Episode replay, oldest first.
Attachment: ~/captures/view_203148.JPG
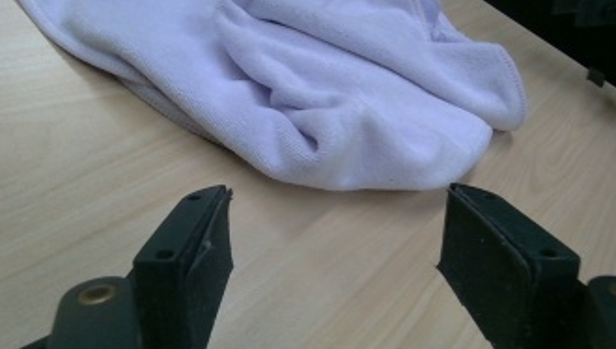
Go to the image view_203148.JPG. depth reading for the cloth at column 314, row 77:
10.3in
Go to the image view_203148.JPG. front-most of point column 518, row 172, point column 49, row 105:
point column 49, row 105
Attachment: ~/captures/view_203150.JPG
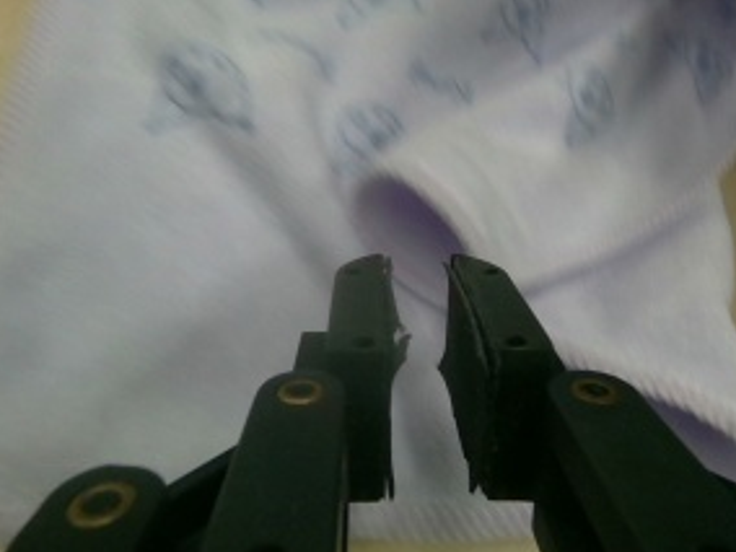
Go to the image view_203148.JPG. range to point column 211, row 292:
3.1in
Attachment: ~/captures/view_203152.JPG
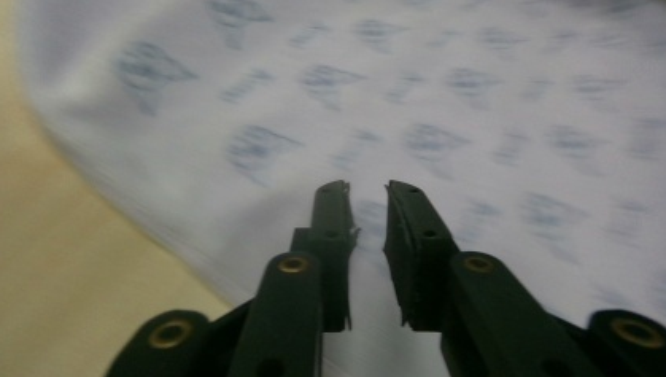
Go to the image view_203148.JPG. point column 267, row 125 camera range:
8.3in
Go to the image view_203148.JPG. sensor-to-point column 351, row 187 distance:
8.7in
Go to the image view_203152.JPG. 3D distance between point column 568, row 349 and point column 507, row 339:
0.3in
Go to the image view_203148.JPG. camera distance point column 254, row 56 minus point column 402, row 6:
-4.2in
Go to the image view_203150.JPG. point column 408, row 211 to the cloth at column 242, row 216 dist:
1.7in
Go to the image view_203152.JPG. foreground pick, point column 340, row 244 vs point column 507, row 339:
point column 507, row 339
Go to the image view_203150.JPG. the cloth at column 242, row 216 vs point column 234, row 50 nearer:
the cloth at column 242, row 216
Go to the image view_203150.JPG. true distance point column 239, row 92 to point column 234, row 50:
0.7in
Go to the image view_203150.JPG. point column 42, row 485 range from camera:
4.3in
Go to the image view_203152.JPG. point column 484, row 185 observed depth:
6.9in
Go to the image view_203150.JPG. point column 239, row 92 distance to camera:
5.9in
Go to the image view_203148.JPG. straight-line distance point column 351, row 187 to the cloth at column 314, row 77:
3.2in
